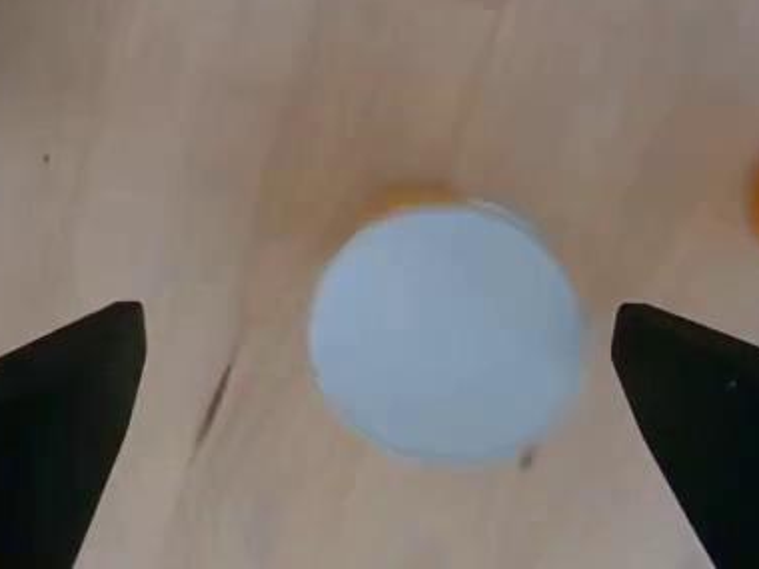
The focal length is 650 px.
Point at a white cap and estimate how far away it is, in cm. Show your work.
Location: (444, 316)
Edge pixels: (310, 334), (580, 334)
Span in pixels = 580 - 310 = 270 px
True span ≈ 5.0 cm
Distance from the camera = focal length · true span / span in pixels = 650 · 5.0 / 270 = 12.0 cm
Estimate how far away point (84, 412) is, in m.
0.086
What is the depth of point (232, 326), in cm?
18.8
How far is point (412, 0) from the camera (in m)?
0.171
